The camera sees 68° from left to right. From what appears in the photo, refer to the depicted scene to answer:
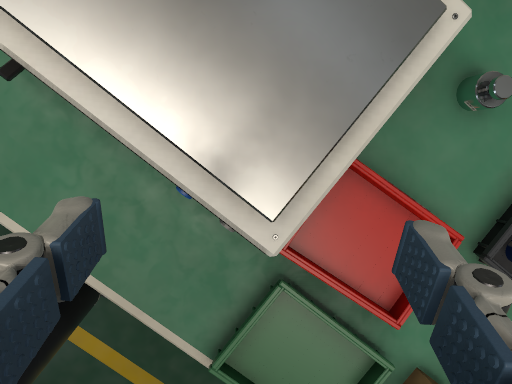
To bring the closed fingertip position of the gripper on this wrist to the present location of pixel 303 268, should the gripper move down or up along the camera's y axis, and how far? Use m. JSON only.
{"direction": "down", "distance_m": 0.081}

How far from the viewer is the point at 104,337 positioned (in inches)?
51.71

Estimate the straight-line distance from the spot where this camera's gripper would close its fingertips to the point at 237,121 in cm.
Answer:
22.4

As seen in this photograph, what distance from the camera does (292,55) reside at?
0.346 m

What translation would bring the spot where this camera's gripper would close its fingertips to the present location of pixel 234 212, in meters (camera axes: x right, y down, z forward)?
(-0.020, 0.005, 0.239)

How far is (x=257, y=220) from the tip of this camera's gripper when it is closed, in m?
0.242

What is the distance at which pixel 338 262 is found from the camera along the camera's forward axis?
0.510m

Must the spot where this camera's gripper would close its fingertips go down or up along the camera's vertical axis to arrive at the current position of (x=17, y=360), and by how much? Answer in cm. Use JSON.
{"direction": "down", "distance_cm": 2.5}

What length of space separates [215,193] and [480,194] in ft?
1.239

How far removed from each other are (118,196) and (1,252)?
1.288 ft

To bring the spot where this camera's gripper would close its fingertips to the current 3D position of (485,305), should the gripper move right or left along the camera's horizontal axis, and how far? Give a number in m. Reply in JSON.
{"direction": "right", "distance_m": 0.059}

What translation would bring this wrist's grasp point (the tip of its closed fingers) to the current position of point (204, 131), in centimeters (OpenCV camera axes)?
(-4.5, -7.0, 20.7)

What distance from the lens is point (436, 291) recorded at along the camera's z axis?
11.3cm

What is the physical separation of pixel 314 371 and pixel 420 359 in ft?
0.508

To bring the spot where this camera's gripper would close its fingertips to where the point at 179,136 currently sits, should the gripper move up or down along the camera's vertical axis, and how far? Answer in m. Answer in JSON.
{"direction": "up", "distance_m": 0.065}

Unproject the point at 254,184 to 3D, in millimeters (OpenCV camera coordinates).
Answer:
(-1, -7, 356)

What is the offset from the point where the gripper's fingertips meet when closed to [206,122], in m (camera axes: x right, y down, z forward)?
(-0.043, -0.078, 0.206)

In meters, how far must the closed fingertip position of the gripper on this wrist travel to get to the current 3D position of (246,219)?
0.241

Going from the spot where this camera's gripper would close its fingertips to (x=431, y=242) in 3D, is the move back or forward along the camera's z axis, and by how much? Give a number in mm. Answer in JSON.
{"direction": "back", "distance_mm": 18}

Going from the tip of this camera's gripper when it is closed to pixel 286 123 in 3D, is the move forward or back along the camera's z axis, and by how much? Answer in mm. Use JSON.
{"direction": "forward", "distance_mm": 213}
